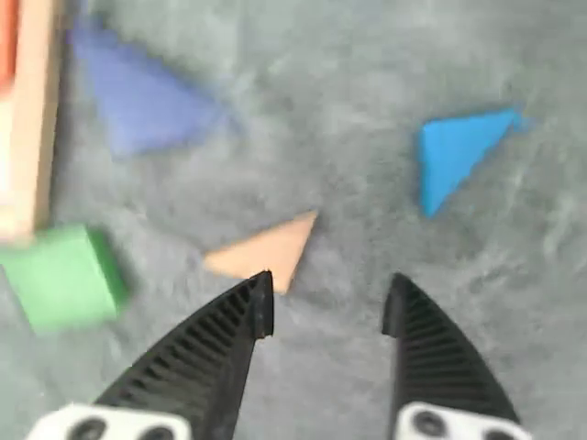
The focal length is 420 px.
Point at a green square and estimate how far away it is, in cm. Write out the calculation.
Position in the image: (64, 279)
Edges: (19, 300), (114, 259)
Size in the image = √((114 − 19)² + (300 − 259)²) = 103 px
True size ≈ 4.2 cm
Depth = focal length × true size / size in the image = 420 × 4.2 / 103 = 17.1 cm
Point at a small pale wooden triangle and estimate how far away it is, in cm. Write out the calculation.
Position in the image: (273, 249)
Edges: (259, 234), (283, 293)
Size in the image = √((283 − 259)² + (293 − 234)²) = 64 px
True size ≈ 2.6 cm
Depth = focal length × true size / size in the image = 420 × 2.6 / 64 = 17.1 cm
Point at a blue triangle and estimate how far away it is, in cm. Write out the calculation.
Position in the image: (453, 144)
Edges: (430, 122), (474, 165)
Size in the image = √((474 − 430)² + (165 − 122)²) = 62 px
True size ≈ 2.4 cm
Depth = focal length × true size / size in the image = 420 × 2.4 / 62 = 16.3 cm
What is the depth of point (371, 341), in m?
0.178
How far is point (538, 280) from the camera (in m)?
0.174
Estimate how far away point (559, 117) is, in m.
0.158
